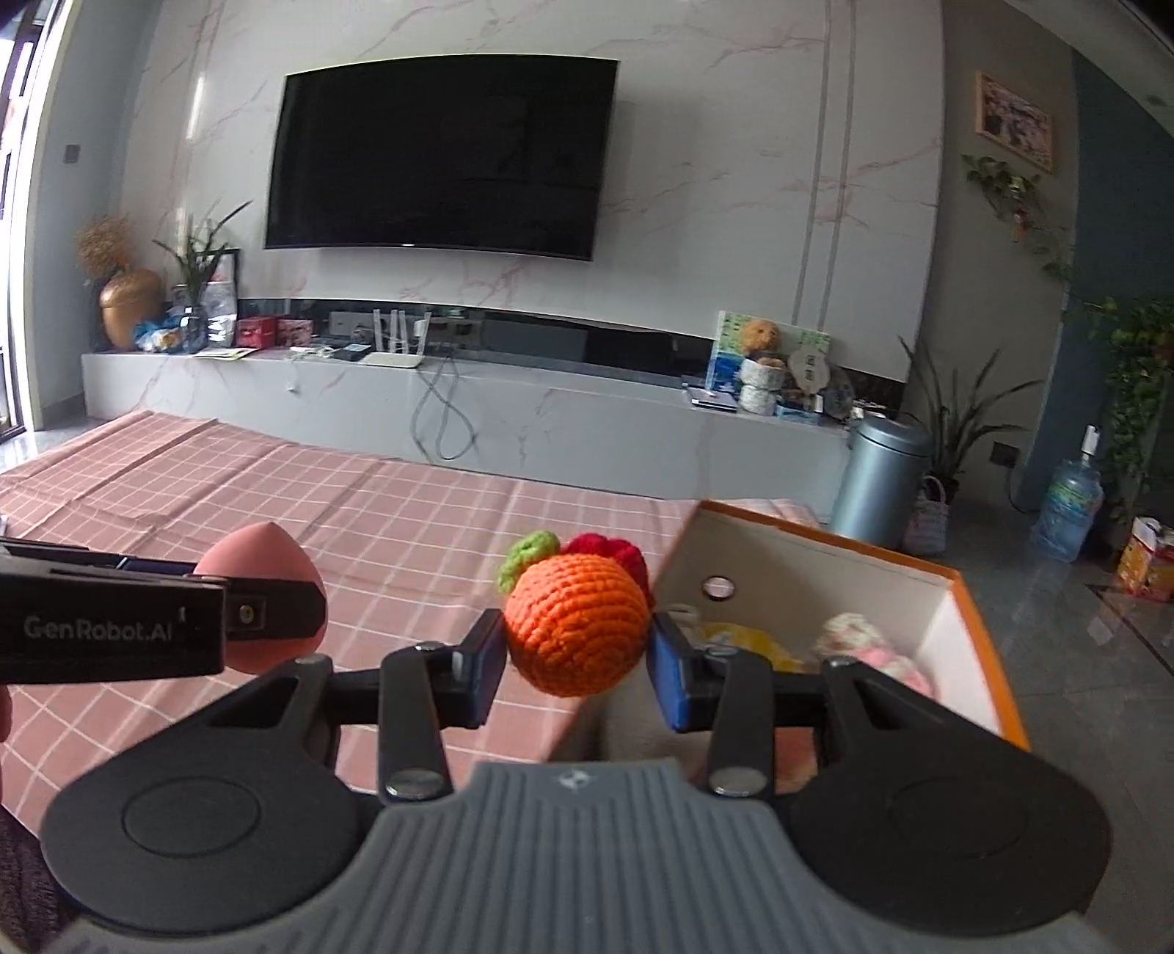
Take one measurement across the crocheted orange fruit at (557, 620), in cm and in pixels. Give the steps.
True size ≈ 3.5 cm
Endpoints: (506, 630), (652, 602)
Size in pixels = √((652 - 506)² + (630 - 602)²) = 149 px
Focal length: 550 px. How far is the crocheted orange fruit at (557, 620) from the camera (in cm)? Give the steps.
Depth = focal length · true size / size in pixels = 550 · 3.5 / 149 = 12.9 cm
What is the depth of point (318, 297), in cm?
180.4
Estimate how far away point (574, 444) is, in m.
1.672
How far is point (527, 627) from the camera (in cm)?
12.1
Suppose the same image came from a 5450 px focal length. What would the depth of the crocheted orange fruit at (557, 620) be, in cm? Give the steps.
Depth = focal length · true size / size in pixels = 5450 · 3.5 / 149 = 128.0 cm
